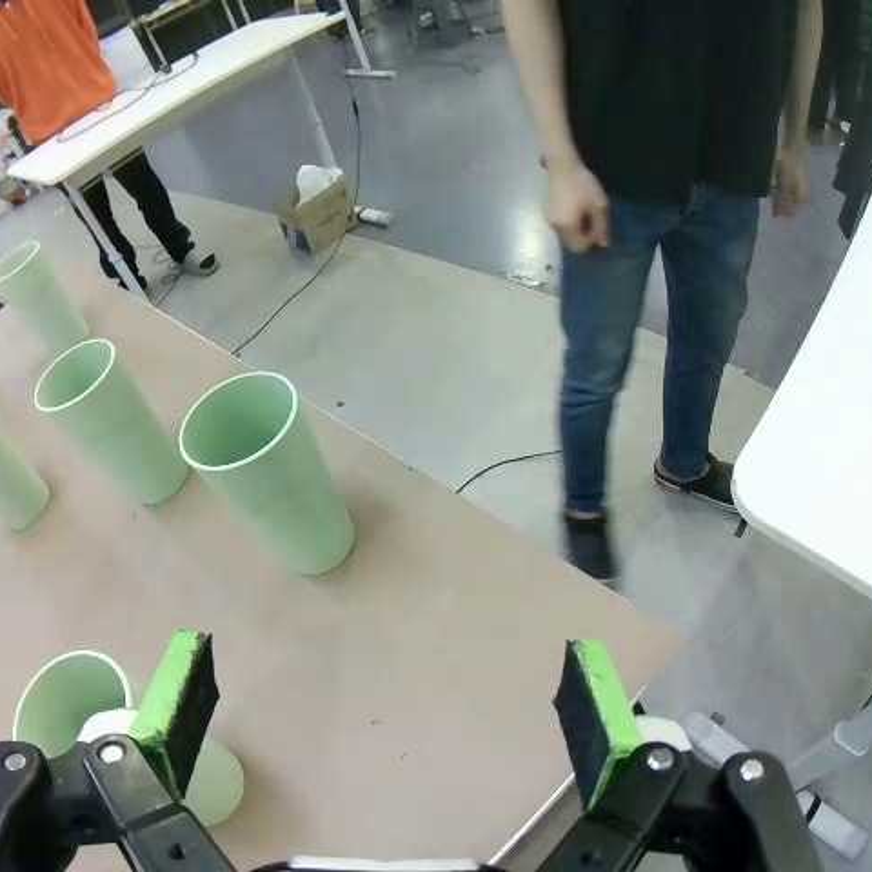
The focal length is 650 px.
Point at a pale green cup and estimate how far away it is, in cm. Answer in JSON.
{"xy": [275, 455], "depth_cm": 41.9}
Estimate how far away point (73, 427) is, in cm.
55.3
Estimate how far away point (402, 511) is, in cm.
55.5
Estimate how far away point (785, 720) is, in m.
1.07
